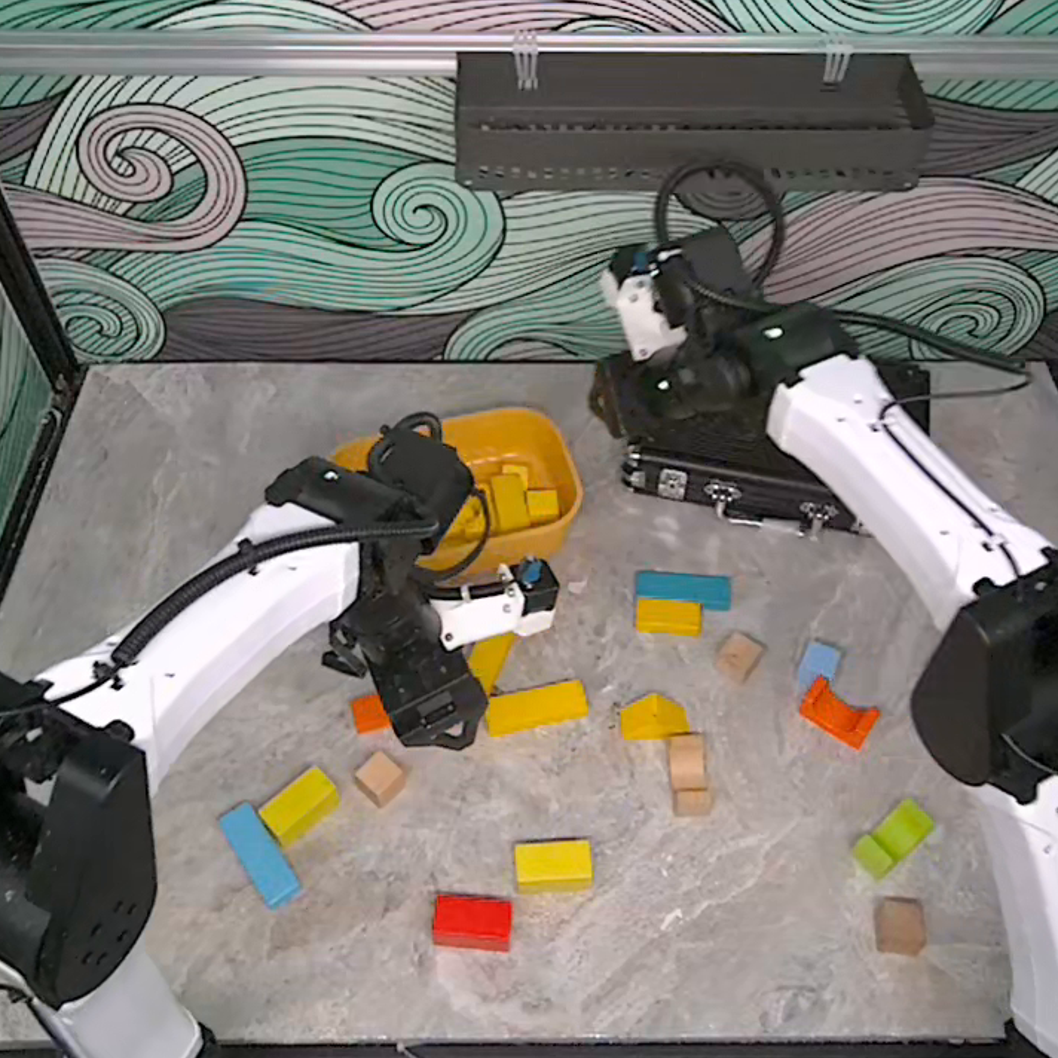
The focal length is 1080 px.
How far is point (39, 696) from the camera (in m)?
0.475
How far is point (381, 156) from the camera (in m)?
1.073
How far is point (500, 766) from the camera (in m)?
0.931
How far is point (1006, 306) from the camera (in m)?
1.225
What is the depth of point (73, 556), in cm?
106.3
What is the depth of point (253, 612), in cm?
54.1
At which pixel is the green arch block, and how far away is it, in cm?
(907, 826), 86.9 cm
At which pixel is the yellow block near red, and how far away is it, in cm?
(547, 867), 85.5 cm
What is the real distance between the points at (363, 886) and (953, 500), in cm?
55.6
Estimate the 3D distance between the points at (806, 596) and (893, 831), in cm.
23.9
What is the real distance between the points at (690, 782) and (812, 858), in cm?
11.3
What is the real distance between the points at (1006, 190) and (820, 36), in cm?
28.7
